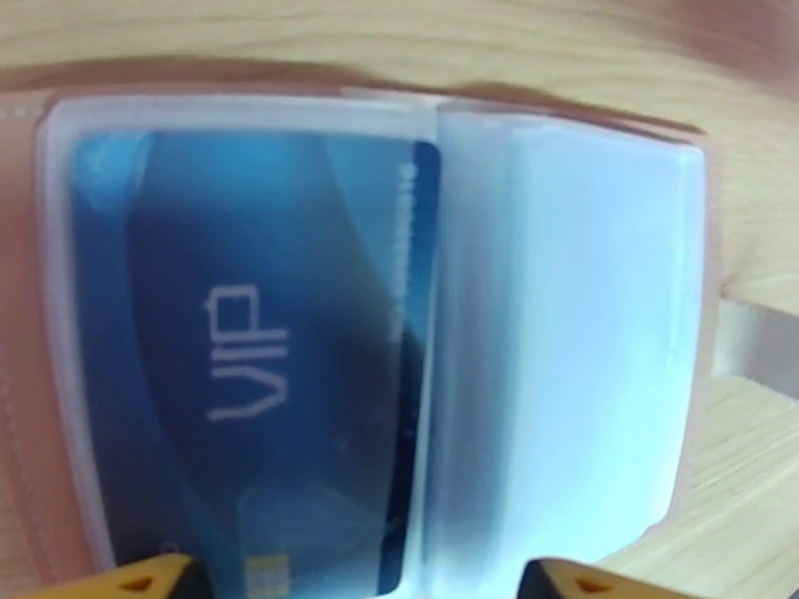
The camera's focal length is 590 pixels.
Q: Vertical misalignment, gripper frame, to the card holder seen at <574, 336>: how much and which way?
(A) 31 mm down
(B) 31 mm up
A: B
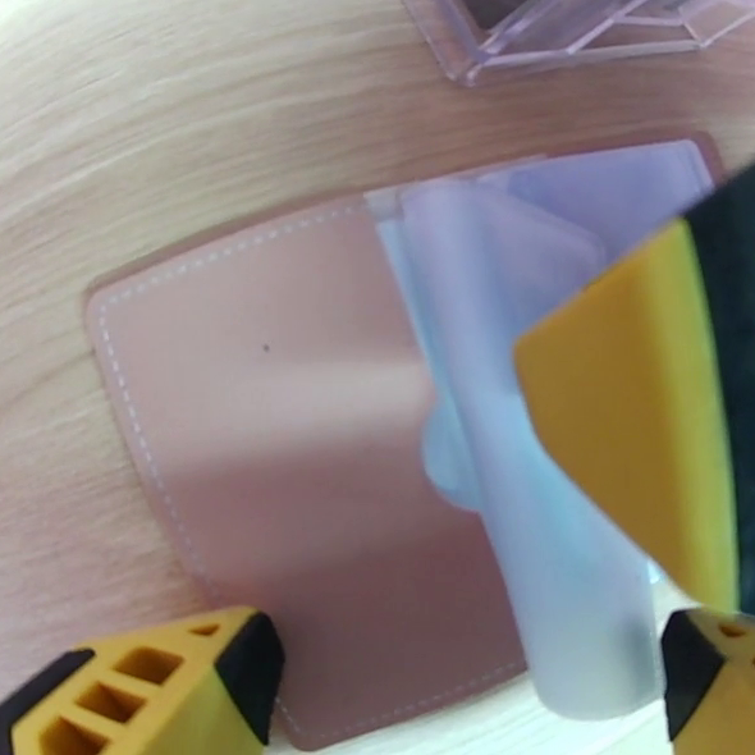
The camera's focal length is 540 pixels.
Q: Vertical misalignment, gripper frame, to the card holder seen at <262, 452>: how much and which way?
(A) 27 mm up
(B) 27 mm down
A: A
